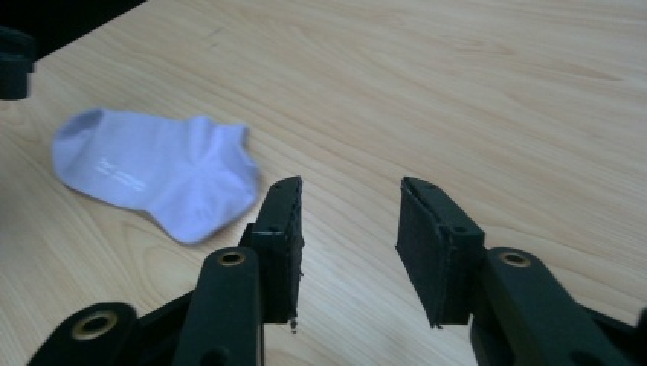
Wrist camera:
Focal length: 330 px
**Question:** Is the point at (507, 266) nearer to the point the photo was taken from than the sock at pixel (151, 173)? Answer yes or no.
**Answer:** yes

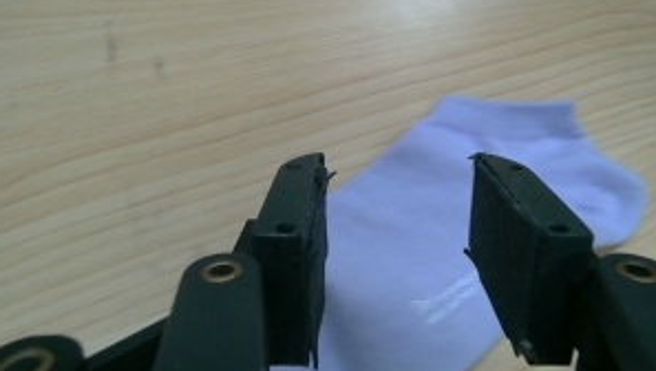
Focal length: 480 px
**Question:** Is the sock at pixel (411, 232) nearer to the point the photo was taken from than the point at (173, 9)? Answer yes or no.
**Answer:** yes

